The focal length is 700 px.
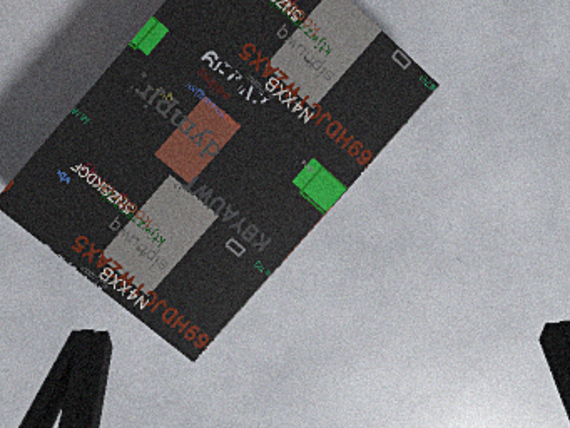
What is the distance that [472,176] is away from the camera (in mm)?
452

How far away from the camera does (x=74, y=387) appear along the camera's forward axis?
10.4 centimetres

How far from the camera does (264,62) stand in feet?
1.262

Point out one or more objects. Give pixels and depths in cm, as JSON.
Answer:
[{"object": "book", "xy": [218, 137], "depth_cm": 38.9}]

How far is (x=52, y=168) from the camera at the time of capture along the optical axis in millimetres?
379

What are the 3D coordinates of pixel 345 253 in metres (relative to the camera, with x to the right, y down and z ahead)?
(0.038, 0.025, 0.451)

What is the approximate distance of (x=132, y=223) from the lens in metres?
0.392

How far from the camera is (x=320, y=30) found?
386mm

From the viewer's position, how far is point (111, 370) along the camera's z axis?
1.456 feet

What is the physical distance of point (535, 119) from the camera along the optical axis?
451 mm
